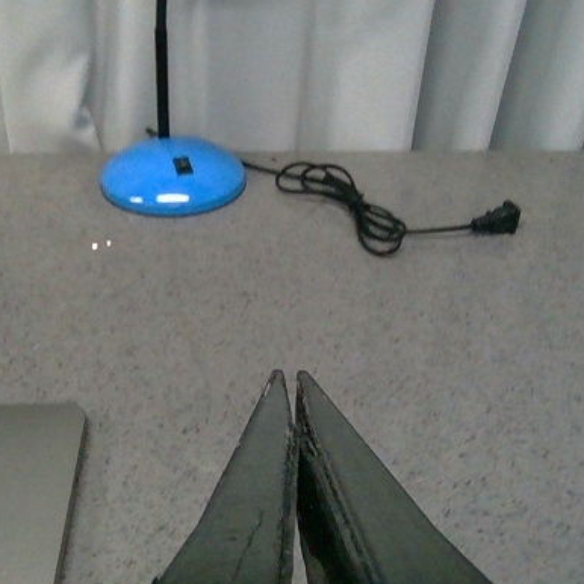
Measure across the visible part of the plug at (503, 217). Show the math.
True size ≈ 3.5 cm
Edges: (478, 217), (519, 217)
Size in the image = 519 − 478 = 41 px
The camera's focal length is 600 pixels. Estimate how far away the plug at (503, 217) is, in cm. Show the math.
Distance = focal length × true size ÷ size in the image = 600 × 3.5 ÷ 41 = 51.2 cm
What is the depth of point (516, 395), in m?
0.367
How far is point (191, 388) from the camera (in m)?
0.370
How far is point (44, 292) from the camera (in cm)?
45.2
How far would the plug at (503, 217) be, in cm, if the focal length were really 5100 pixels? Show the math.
Distance = focal length × true size ÷ size in the image = 5100 × 3.5 ÷ 41 = 435.4 cm
